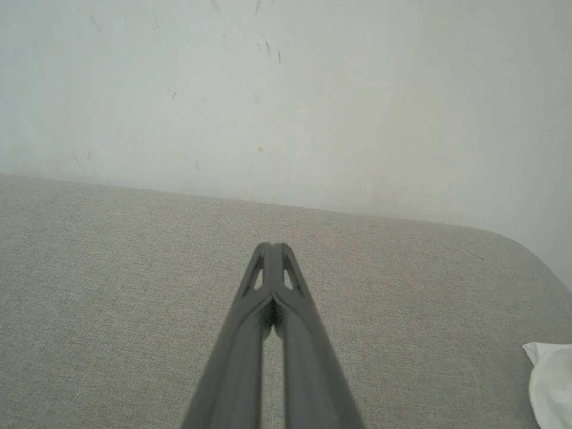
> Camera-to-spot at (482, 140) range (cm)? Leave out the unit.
50.3
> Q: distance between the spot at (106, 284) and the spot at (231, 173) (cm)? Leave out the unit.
35.4
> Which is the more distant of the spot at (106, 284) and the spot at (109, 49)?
spot at (109, 49)
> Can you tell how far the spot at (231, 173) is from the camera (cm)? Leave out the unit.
59.1
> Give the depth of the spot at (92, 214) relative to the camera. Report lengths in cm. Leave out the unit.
37.7
